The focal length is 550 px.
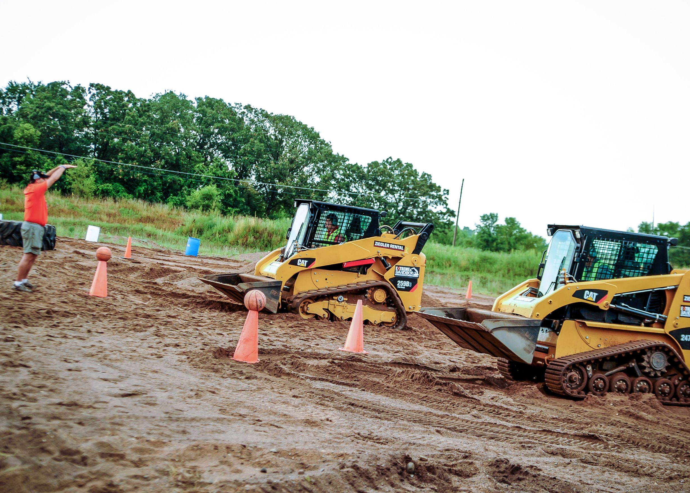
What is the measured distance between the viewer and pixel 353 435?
15.3ft

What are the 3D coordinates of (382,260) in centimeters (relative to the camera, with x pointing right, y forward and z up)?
(82, 1213, -32)

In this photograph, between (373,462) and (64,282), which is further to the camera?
(64,282)

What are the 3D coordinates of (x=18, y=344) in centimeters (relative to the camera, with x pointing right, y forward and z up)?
(-329, 559, -99)

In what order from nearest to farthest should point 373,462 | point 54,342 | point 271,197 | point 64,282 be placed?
1. point 373,462
2. point 54,342
3. point 64,282
4. point 271,197

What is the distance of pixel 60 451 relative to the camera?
325cm

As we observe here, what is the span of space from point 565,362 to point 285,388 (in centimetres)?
382

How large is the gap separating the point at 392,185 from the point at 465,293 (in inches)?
771

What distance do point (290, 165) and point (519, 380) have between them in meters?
34.3

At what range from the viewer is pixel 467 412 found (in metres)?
6.21

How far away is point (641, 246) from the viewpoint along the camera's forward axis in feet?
27.4

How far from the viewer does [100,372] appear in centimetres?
512

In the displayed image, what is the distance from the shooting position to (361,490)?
3.61 meters

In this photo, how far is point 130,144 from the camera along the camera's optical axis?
36640mm

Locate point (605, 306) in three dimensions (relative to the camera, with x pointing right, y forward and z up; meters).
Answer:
(3.65, 7.74, -0.84)

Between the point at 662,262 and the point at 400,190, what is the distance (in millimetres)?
36219

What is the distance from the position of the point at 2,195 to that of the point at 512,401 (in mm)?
29346

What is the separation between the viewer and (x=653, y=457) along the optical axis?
5429mm

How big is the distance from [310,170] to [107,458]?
39752 millimetres

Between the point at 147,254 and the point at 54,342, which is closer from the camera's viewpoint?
the point at 54,342

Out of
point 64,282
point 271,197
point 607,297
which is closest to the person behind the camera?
point 607,297

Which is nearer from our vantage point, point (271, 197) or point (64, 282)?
point (64, 282)

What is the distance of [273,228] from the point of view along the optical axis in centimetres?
2994
